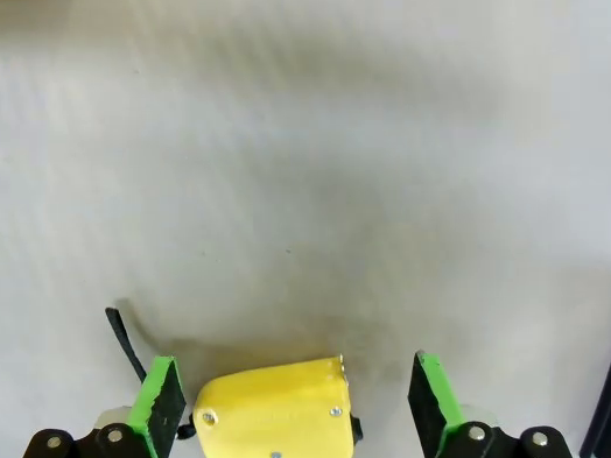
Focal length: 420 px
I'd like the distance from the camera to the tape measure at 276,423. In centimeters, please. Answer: 14.0 cm
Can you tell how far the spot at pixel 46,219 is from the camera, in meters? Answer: 0.137 m
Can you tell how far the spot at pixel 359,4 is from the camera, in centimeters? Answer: 12.2 cm
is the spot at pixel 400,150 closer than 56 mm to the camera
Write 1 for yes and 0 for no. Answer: 0
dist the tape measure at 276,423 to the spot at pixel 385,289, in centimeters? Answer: 6.2 cm
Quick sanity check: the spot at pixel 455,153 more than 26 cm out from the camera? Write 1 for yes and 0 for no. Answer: 0
